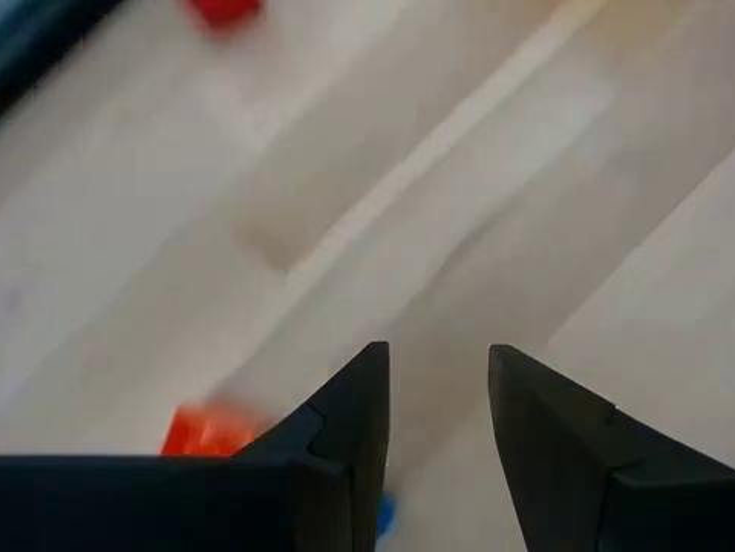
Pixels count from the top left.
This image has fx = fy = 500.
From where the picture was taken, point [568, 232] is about 20 cm away.
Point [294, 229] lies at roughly 21 cm from the camera.
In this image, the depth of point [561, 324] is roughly 20 cm.
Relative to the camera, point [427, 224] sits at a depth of 21 cm.
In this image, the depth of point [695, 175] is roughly 20 cm.
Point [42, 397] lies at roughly 22 cm from the camera.
